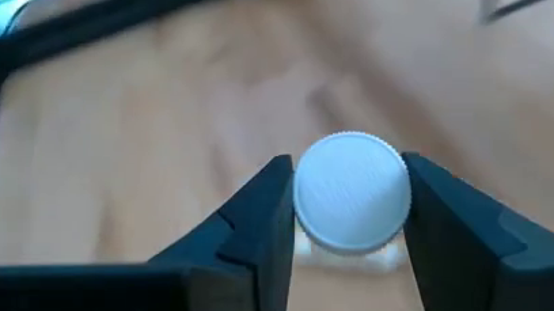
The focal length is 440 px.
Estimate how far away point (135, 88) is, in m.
0.469
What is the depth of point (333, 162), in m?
0.096
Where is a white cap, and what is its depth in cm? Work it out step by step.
Pixel: (353, 193)
Edge pixels: (352, 132), (352, 254)
Apparent span = 254 - 132 = 122 px
True span ≈ 2.6 cm
Distance = focal length · true span / apparent span = 440 · 2.6 / 122 = 9.4 cm
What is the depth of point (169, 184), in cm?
37.2
